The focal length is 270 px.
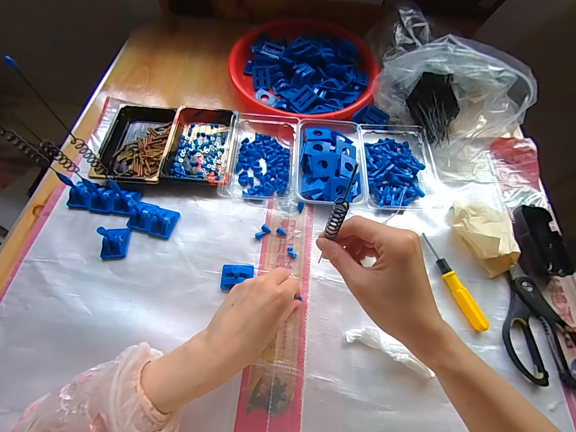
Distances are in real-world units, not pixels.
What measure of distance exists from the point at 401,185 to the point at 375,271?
0.893 ft

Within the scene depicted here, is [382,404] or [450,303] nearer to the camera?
[382,404]

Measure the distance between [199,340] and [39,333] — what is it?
235mm

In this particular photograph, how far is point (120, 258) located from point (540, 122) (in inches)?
60.04

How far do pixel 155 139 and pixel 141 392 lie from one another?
39.4 centimetres

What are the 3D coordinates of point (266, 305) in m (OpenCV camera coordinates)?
(-0.022, 0.094, 0.278)

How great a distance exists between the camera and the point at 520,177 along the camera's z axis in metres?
0.480

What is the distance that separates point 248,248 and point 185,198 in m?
0.139

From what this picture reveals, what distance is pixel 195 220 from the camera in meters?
0.416

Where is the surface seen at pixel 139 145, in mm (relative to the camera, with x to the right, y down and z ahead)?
(-262, -124, 468)

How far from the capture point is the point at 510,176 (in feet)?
1.581

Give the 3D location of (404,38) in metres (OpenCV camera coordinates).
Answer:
(0.214, -0.327, 0.488)

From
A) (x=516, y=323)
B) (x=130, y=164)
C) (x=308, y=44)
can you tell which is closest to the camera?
(x=516, y=323)

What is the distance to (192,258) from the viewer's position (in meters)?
0.386

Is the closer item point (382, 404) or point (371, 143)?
point (382, 404)

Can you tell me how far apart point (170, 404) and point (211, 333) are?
0.067 metres

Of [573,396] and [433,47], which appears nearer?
[573,396]

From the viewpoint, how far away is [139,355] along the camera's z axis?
0.257m

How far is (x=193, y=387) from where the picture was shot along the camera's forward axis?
0.246m

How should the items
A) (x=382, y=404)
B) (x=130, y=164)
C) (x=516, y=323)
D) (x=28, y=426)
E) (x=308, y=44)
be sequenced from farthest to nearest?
(x=308, y=44)
(x=130, y=164)
(x=516, y=323)
(x=382, y=404)
(x=28, y=426)

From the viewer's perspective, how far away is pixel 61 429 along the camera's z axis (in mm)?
214

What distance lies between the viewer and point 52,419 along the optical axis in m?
0.218

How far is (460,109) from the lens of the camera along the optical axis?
0.512 metres
